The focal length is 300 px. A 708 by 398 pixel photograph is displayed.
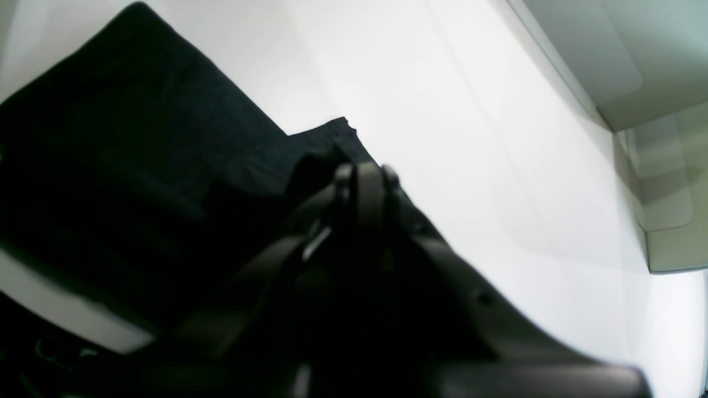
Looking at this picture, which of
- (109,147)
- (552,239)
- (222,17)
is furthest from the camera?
(552,239)

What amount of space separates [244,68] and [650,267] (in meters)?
0.866

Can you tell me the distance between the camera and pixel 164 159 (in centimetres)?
17.9

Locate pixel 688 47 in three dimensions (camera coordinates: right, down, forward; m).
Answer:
(0.637, -0.299, 0.565)

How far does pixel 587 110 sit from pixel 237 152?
75.6cm

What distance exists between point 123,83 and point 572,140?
0.660 metres

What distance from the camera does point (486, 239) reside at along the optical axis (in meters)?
0.348

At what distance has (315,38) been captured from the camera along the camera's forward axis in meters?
0.276

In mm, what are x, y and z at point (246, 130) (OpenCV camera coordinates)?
(-79, -50, 210)

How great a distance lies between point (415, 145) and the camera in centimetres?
31.7

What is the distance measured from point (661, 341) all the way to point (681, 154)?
0.434m

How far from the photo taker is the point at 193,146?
19.0 centimetres

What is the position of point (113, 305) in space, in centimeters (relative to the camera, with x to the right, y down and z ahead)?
(-12.9, 5.4, 15.6)

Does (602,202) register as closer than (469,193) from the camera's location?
No

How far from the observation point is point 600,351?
0.438 meters

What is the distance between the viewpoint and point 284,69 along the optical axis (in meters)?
0.249

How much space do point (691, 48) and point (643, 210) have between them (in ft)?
1.136

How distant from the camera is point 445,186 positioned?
12.94 inches

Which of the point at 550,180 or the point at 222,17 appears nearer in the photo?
the point at 222,17

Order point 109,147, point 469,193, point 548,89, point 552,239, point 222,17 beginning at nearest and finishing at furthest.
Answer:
point 109,147
point 222,17
point 469,193
point 552,239
point 548,89

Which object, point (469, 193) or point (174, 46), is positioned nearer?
point (174, 46)

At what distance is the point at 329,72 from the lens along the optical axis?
0.276 meters

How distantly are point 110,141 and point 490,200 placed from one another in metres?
0.365
